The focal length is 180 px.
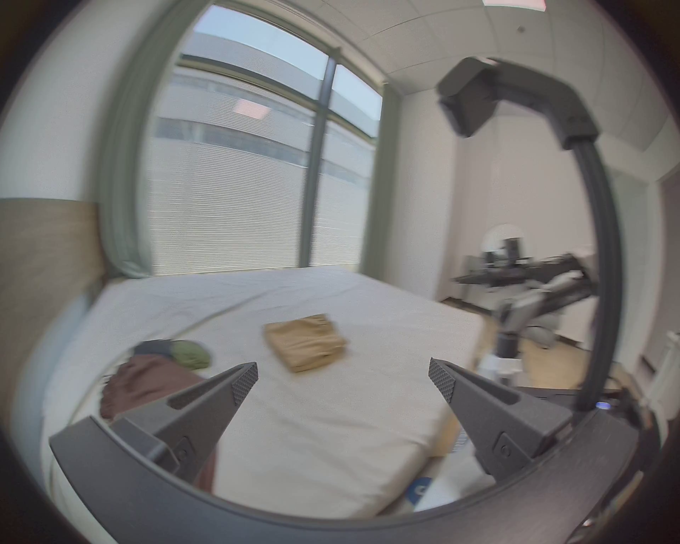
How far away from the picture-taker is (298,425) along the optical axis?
0.322 meters

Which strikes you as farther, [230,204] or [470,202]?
[470,202]

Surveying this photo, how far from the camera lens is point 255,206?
1.418 meters

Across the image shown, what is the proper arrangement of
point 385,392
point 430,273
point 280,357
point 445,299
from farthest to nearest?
point 445,299
point 430,273
point 280,357
point 385,392

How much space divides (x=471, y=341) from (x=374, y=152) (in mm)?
2145

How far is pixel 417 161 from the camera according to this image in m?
1.981

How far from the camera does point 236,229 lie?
135.1cm

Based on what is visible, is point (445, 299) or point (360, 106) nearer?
point (360, 106)

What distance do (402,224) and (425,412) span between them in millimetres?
2183

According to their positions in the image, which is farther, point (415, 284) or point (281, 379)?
point (415, 284)

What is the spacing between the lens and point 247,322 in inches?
26.83

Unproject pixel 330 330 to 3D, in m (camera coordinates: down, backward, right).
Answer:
(0.215, -0.655, -0.032)

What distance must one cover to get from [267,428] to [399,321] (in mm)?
745

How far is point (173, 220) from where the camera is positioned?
983 millimetres

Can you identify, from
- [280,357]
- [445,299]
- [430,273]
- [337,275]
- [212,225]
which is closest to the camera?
[280,357]

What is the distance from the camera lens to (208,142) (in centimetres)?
100.4

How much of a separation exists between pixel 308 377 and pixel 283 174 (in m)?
1.633

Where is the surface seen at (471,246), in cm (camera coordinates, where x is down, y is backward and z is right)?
(-36.0, -219.1, 182.2)

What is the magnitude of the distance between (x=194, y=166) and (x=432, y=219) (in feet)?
7.788

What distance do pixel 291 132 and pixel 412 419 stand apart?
6.803 ft

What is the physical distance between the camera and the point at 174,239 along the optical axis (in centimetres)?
102.0

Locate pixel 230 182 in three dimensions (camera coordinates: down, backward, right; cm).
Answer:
(-70.1, -121.6, -85.4)

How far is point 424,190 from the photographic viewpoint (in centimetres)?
199.2
